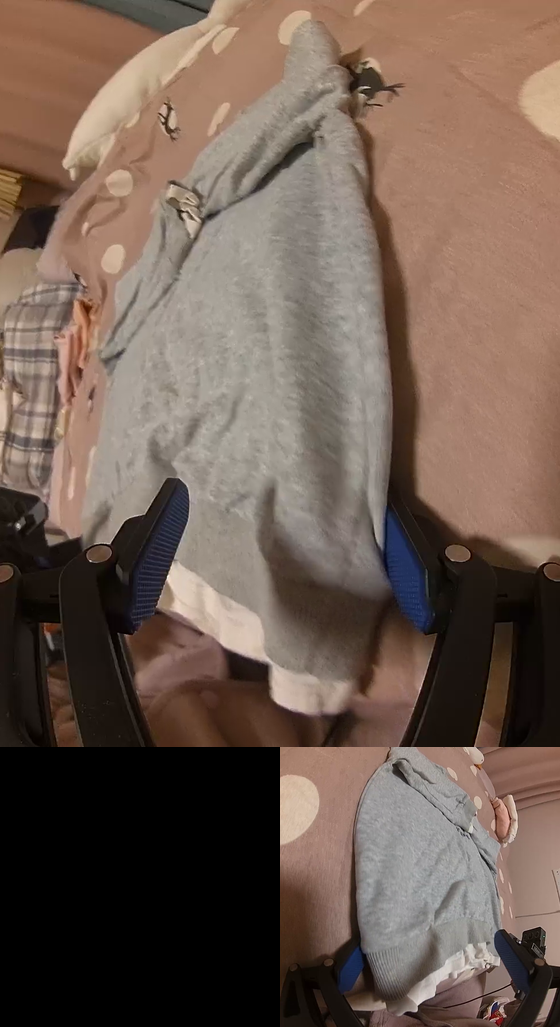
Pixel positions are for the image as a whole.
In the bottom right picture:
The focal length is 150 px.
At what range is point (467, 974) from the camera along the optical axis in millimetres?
223

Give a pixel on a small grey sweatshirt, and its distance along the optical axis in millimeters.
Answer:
(417, 857), 163 millimeters

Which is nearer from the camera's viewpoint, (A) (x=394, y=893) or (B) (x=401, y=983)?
(B) (x=401, y=983)

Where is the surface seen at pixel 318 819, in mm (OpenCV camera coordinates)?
(-81, -53, 87)

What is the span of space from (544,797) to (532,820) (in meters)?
0.390

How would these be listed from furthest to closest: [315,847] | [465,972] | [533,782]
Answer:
[533,782], [465,972], [315,847]

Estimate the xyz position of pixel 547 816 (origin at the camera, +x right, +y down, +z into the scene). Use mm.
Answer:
(1371, -800, 1040)

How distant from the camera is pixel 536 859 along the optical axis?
104.4 centimetres

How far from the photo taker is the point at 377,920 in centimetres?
9.8

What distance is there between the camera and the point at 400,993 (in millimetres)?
91

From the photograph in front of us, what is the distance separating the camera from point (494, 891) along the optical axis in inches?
15.32

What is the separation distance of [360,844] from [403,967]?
100 millimetres

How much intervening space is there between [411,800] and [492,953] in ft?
0.938

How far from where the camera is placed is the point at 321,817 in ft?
0.293

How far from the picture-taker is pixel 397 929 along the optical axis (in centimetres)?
11.0

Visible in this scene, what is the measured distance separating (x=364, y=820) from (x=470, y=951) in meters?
0.207

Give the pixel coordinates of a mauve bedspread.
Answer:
(304, 881)

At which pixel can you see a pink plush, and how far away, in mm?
[505,819], 644 mm

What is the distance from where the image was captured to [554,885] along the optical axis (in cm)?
86.2

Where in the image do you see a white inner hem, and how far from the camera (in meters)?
[460, 963], 0.163 meters

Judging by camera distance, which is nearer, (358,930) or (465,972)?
(358,930)
